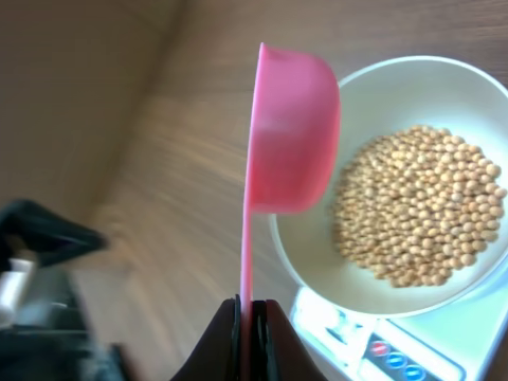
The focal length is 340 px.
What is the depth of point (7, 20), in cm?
70.5
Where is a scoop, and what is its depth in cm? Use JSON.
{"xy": [295, 98], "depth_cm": 12.4}
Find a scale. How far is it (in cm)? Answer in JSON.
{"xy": [432, 345], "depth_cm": 23.6}
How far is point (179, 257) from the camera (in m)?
0.542
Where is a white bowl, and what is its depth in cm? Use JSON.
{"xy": [411, 90], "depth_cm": 23.7}
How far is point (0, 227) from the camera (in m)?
0.265
